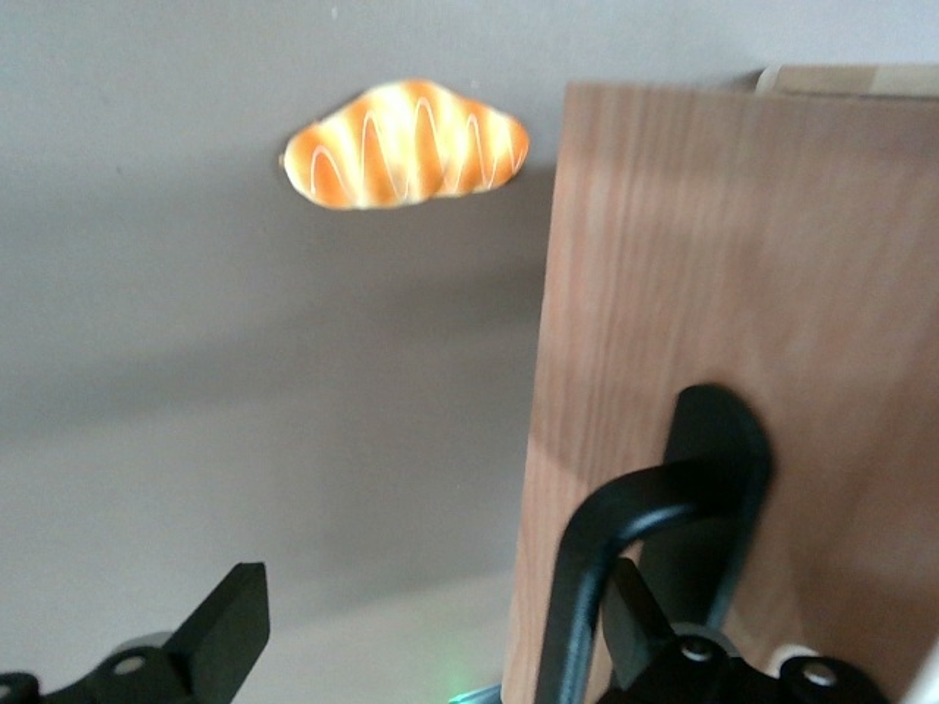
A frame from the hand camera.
**Tracing a straight line with your finger from the orange striped croissant-shaped toy toward the black metal-looking handle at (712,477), do you move left or right?**
right

**In the camera view, does sliding the orange striped croissant-shaped toy toward the black metal-looking handle mean moving it right or left?**
right

**If the camera may only move in a straight line, which of the orange striped croissant-shaped toy or the black metal-looking handle is the longer trip to bump?**
the orange striped croissant-shaped toy

**Moving your eyes downward from the top of the picture, which do you hit first: the black metal-looking handle or the orange striped croissant-shaped toy?**
the orange striped croissant-shaped toy

